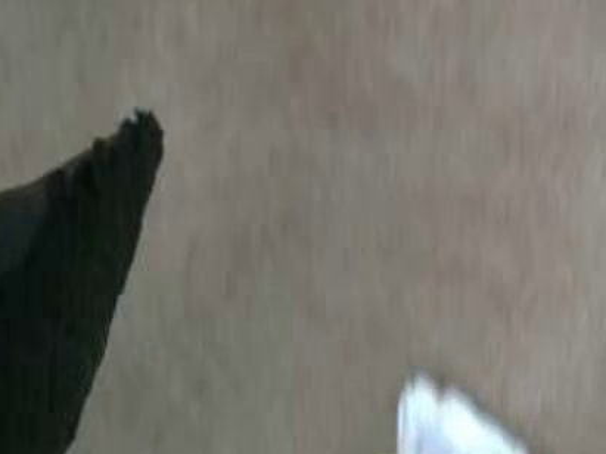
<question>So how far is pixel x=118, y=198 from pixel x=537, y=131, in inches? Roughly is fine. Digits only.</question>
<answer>11</answer>
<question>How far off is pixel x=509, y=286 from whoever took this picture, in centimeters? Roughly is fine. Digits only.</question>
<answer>34</answer>
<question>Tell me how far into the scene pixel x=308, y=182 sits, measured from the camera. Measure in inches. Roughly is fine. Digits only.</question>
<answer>14</answer>
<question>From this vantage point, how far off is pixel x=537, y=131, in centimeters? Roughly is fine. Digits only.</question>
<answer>35</answer>
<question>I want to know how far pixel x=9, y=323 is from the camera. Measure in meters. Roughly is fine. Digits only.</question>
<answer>0.09</answer>
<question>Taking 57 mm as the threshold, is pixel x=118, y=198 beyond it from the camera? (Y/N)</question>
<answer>Y</answer>
